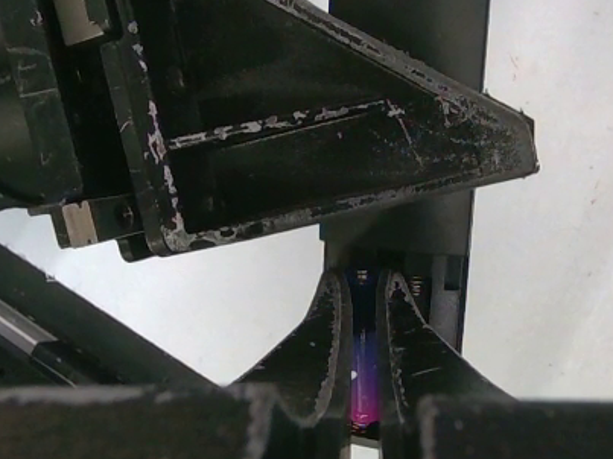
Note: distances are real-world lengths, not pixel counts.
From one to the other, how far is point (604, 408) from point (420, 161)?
0.101m

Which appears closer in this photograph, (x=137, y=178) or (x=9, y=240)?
(x=137, y=178)

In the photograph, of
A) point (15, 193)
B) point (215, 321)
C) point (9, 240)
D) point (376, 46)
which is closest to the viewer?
point (376, 46)

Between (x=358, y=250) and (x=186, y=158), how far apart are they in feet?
0.152

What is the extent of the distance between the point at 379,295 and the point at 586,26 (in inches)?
11.60

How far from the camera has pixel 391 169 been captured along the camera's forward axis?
13.2 centimetres

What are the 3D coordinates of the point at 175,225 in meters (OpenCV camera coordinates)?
(-0.029, -0.001, 0.137)

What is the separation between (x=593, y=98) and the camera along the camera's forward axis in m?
0.333

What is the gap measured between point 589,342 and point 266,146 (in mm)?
260

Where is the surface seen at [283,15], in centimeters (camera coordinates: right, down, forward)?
(-0.5, -4.7, 13.0)

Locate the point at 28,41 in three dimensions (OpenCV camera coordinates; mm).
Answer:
(-58, -40, 131)

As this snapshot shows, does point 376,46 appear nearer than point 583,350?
Yes

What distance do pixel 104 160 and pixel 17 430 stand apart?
0.112m

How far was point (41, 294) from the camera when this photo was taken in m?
0.437

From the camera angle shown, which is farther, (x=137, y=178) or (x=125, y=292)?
(x=125, y=292)

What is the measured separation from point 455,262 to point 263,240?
0.795 ft

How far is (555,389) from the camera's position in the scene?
32.2 cm

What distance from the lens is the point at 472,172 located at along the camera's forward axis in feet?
0.420

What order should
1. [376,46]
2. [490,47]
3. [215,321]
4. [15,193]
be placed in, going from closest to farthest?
1. [376,46]
2. [15,193]
3. [490,47]
4. [215,321]

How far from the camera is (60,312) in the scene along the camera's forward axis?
43.1cm

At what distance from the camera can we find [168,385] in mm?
402

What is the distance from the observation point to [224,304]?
0.391 meters

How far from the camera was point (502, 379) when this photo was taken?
0.332 meters
